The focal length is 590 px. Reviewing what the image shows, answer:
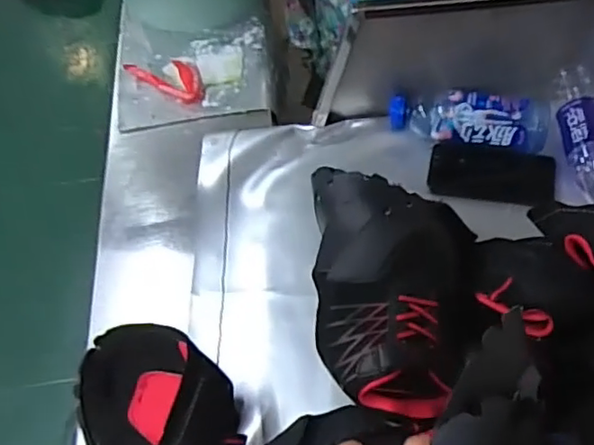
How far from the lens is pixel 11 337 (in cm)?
85.9

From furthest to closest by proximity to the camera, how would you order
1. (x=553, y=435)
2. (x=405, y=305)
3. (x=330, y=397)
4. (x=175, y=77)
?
1. (x=175, y=77)
2. (x=330, y=397)
3. (x=405, y=305)
4. (x=553, y=435)

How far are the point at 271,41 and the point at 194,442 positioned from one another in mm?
680

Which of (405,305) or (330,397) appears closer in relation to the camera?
(405,305)

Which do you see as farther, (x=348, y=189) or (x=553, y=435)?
(x=348, y=189)

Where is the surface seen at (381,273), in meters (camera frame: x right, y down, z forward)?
(0.077, 0.046, 0.523)

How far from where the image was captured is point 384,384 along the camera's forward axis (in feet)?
1.660

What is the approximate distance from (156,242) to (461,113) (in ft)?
1.424

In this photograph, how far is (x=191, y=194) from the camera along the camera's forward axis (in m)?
0.864

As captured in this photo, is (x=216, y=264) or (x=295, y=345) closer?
(x=295, y=345)

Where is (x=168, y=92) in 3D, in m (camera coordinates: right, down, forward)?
(-0.188, -0.196, 0.968)

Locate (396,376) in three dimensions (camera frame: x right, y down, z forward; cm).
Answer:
(8.9, 13.7, 50.7)

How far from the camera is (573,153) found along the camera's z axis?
0.722 metres

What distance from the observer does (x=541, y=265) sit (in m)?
0.564

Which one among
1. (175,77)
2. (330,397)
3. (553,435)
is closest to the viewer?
(553,435)

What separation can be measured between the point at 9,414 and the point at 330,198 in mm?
540

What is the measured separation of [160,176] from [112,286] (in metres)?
0.176

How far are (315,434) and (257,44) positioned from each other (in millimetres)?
655

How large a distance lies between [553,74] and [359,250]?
1.454ft

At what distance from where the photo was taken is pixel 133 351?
2.289 ft

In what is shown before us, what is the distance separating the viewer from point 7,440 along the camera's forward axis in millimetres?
808

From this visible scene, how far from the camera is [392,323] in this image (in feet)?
1.695

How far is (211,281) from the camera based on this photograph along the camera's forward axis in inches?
30.30
